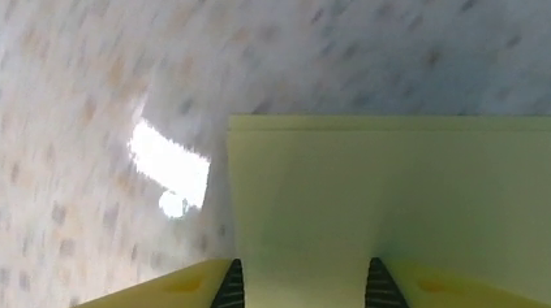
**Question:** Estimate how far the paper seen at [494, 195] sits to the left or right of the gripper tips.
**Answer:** Right 31 mm

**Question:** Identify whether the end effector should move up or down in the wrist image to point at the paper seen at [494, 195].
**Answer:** Up

